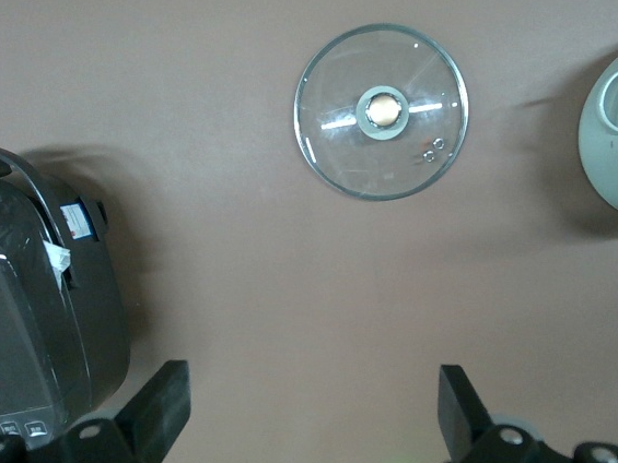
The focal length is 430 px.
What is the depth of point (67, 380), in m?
0.501
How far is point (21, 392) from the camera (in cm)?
48.5
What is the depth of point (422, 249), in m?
0.620
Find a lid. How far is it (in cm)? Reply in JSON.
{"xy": [380, 103], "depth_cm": 54.9}
